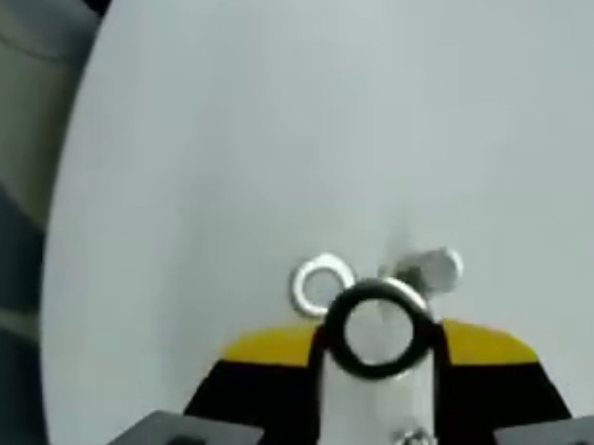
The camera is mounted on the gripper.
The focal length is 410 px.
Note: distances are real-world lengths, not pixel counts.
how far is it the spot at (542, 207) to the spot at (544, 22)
15.8 cm
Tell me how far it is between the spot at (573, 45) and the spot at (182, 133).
29.7 cm
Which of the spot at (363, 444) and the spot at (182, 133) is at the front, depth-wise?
the spot at (363, 444)
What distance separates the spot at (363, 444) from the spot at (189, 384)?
9.6 cm
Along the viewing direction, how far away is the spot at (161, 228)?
22.7 cm
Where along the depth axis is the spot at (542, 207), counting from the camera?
21.8 cm
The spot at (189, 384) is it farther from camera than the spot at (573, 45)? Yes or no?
no
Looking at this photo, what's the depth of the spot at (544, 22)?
24.9 cm
